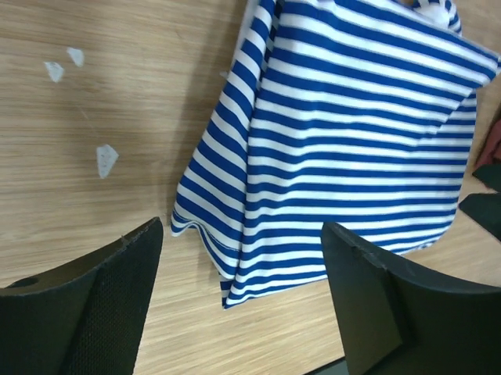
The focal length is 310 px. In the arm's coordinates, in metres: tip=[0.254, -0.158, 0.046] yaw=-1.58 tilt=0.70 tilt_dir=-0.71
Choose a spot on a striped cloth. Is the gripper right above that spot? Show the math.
Striped cloth: at (341, 123)
Where the gripper would land: (235, 219)
Gap right in the picture ≈ 0.067 m
Gap up in the picture ≈ 0.044 m
Picture right, in the arm's axes = (cos(yaw), sin(yaw)) = (cos(-1.58), sin(-1.58)) = (-0.009, -1.000)
Picture up, in the arm's axes = (-sin(yaw), cos(yaw)) = (1.000, -0.009)
Move = gap right × picture right + gap up × picture up = 0.067 × (-0.009, -1.000) + 0.044 × (1.000, -0.009) = (0.043, -0.067) m
Target = tip + move = (0.254, -0.158) + (0.043, -0.067) = (0.297, -0.225) m
Length of the move = √(0.043² + (-0.067)²) = 0.080 m
Lined up (within 0.02 m)? 0.080 ≥ 0.02, so no
